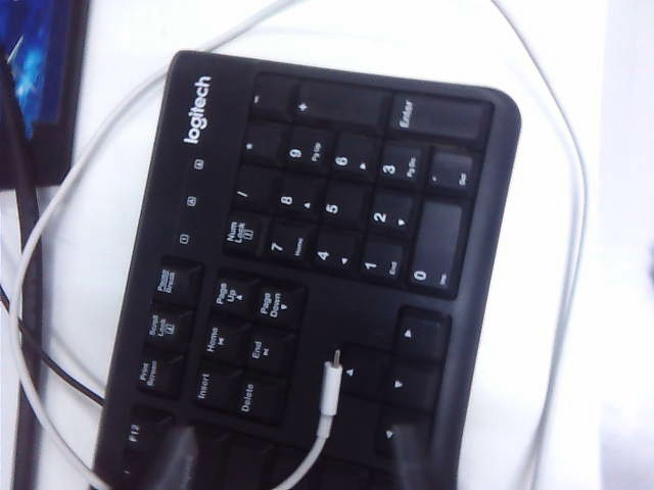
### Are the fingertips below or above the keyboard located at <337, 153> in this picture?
below

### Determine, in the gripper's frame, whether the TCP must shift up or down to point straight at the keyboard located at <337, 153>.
up

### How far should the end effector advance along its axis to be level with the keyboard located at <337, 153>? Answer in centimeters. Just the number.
10.9

